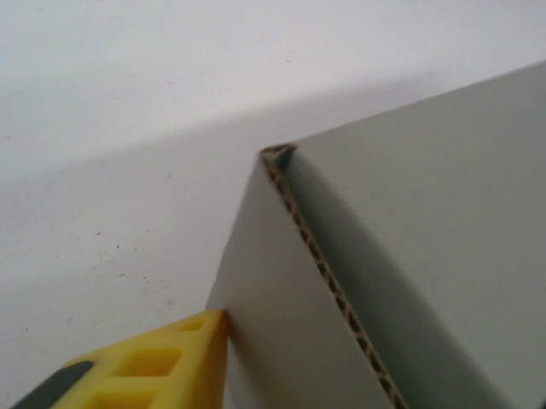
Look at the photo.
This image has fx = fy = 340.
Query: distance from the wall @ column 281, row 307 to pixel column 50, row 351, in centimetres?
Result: 8.6 centimetres
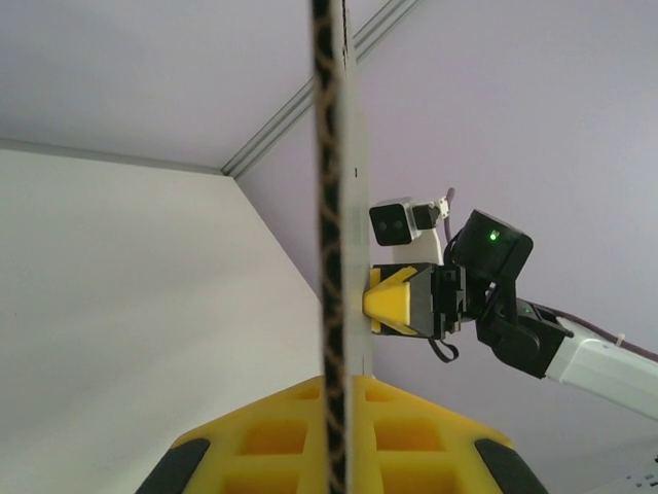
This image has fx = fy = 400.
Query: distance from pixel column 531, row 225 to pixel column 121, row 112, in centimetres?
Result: 69.9 centimetres
